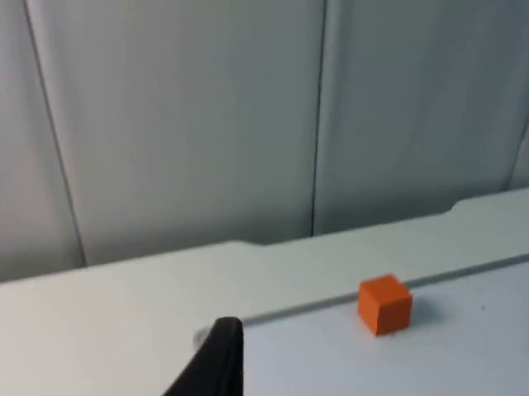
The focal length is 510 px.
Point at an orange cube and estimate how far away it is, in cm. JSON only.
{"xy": [384, 299], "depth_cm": 43.7}
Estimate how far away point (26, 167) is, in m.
0.518
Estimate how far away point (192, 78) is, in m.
0.524
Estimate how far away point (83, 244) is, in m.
0.576
